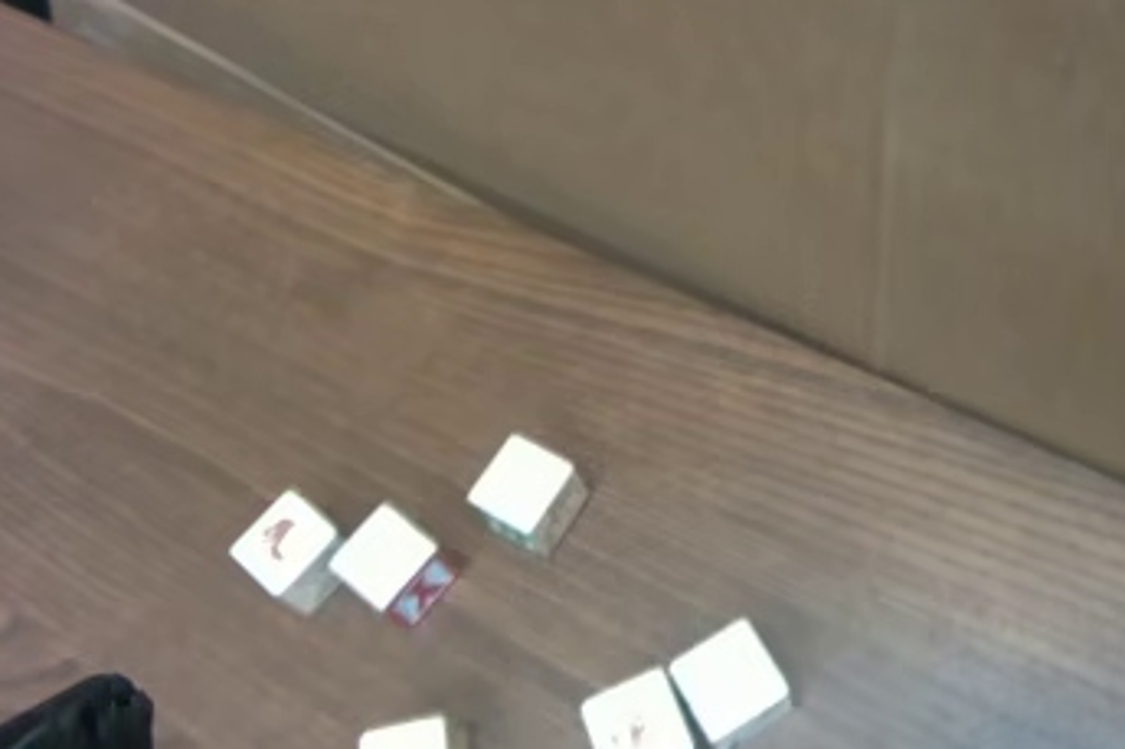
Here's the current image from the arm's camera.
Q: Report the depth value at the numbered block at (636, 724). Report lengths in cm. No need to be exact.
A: Roughly 35 centimeters
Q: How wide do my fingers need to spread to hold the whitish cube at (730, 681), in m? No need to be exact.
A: Roughly 0.03 meters
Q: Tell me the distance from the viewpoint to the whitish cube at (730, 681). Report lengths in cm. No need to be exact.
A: Roughly 36 centimeters
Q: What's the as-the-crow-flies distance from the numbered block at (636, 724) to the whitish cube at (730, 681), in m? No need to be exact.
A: Roughly 0.03 meters
